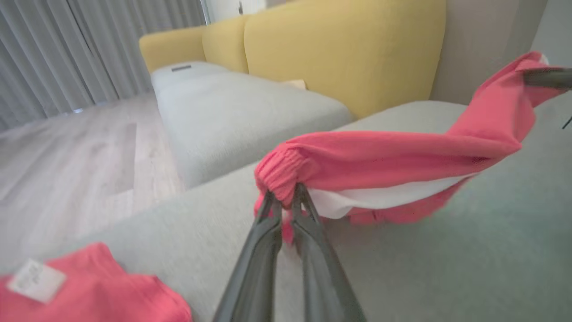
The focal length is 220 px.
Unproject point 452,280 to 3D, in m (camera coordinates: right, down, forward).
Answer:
(0.152, 0.101, 0.194)

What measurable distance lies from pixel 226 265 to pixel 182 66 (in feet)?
6.591

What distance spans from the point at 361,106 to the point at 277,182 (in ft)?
2.469

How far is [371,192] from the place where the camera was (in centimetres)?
12.6

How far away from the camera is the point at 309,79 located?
957 mm

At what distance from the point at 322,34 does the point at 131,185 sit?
3.685ft

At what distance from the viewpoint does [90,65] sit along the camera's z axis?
8.607 ft

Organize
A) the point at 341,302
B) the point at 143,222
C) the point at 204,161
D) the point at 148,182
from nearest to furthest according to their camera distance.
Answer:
the point at 341,302 < the point at 143,222 < the point at 204,161 < the point at 148,182

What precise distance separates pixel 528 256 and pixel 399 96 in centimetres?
62.8

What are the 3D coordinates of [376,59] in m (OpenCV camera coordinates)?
(0.273, -0.338, 0.656)

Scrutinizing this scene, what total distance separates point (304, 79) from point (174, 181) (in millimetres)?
790

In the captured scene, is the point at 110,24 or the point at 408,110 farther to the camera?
the point at 110,24

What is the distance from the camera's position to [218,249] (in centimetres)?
24.9

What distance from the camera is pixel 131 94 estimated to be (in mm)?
2983

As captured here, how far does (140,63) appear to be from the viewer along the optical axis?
2.893m

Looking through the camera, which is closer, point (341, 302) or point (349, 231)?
point (341, 302)

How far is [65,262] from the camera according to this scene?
0.212 metres

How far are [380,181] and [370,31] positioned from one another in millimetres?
698

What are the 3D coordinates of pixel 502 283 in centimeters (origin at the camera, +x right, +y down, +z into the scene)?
(19.6, 10.3, 18.7)

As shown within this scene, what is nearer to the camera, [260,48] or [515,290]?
[515,290]

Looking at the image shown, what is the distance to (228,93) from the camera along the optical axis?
2.934 feet

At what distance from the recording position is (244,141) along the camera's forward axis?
1.924 ft

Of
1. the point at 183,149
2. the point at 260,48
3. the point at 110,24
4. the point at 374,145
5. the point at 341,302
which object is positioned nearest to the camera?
the point at 341,302
